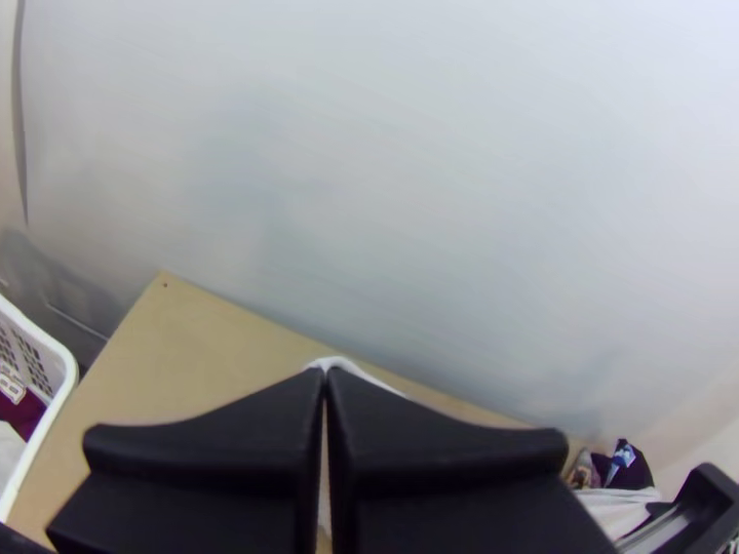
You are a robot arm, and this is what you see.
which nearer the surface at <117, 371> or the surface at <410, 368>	the surface at <117, 371>
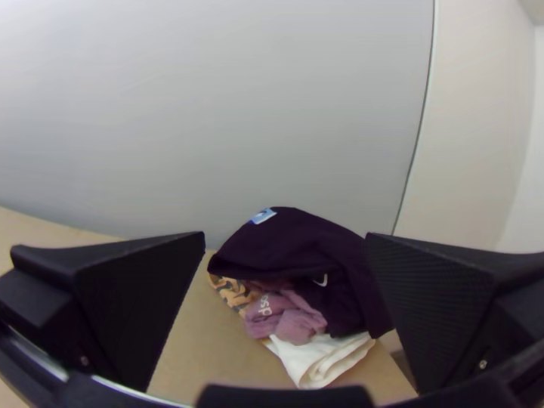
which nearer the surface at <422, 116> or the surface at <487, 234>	the surface at <422, 116>
